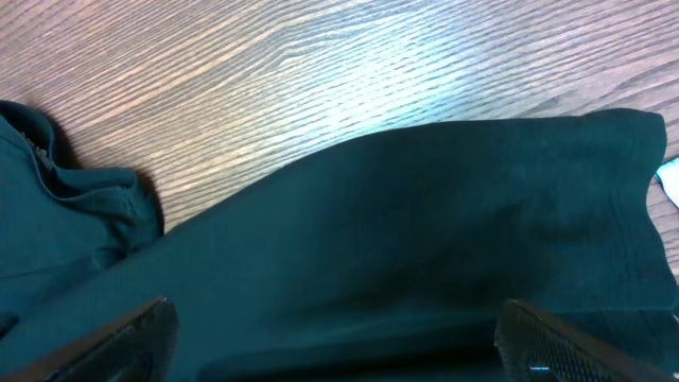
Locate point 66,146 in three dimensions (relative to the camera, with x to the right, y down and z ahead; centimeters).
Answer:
(-21.9, -3.4, 27.7)

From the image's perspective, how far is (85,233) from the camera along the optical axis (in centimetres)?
25.6

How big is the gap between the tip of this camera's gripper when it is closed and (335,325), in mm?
153

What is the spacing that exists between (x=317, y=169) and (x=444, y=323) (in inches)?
4.96

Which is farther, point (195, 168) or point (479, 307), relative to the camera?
point (195, 168)

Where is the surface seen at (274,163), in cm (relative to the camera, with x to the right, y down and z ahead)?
(-4.4, -1.8, 24.4)

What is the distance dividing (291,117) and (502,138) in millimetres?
135

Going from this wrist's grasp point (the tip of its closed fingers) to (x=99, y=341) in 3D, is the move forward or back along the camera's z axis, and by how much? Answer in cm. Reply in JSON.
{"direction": "back", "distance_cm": 2.8}

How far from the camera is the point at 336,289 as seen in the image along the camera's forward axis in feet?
0.77

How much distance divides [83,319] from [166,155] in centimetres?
13.2

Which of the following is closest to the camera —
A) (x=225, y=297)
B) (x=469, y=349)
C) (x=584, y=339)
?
(x=584, y=339)

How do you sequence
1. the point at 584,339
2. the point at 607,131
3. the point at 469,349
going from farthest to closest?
the point at 469,349 > the point at 607,131 > the point at 584,339

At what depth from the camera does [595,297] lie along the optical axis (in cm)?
18.9

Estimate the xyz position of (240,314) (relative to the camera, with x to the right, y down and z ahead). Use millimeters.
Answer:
(-69, 90, 247)

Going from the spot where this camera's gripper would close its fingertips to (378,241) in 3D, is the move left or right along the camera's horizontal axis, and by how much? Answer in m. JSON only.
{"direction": "right", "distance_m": 0.028}

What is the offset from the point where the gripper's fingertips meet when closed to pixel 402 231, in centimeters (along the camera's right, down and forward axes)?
(4.3, -0.8, 12.6)

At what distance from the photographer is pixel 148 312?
0.270 ft

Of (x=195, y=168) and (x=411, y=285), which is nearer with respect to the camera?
(x=411, y=285)

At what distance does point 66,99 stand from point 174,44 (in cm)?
10.6

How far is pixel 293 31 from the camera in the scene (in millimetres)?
231

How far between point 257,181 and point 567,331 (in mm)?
188

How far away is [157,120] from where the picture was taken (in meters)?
0.26

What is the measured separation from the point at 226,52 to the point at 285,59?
0.04 metres

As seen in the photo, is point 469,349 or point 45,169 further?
point 45,169

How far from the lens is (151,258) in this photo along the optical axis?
23.3 cm

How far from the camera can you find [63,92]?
0.27m

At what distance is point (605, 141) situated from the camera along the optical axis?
0.19 metres
